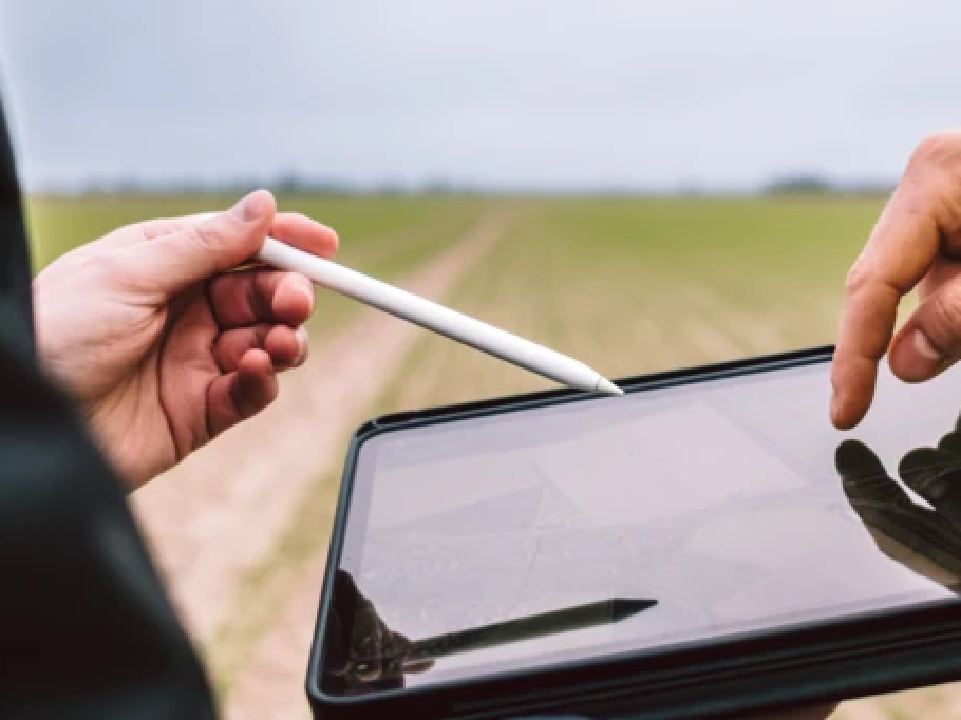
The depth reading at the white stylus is 63.7 cm.
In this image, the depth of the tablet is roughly 59.2 cm.
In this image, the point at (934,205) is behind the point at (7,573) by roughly 29.0 cm.
